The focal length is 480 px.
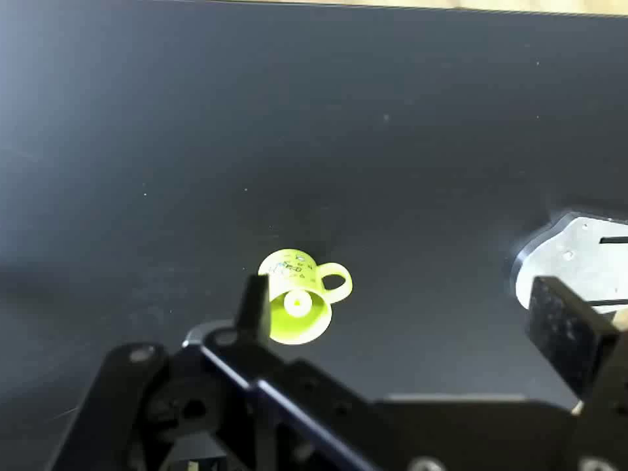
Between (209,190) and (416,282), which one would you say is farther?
(416,282)

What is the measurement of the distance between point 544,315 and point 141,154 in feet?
1.669

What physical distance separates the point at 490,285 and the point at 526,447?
693mm

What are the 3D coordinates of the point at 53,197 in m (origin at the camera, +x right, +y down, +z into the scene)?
(-0.308, -0.045, 0.568)

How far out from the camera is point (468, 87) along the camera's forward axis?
0.585 m

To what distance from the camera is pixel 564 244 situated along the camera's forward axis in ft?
2.258

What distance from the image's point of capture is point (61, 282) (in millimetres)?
620

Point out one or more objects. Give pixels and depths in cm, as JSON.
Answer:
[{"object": "silver metal plate", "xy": [605, 262], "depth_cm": 71.4}]

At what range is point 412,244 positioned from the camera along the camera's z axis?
677 mm

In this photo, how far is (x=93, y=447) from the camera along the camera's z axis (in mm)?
81

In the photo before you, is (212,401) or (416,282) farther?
(416,282)

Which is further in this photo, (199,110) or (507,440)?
(199,110)

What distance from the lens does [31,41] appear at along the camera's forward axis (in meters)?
0.497

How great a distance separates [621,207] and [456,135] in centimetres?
29.7

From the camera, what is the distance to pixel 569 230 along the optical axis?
67.9cm

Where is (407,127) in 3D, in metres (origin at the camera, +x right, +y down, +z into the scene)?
(0.116, -0.134, 0.597)

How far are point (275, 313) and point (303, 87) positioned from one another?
0.928 feet

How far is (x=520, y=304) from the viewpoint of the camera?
762 millimetres
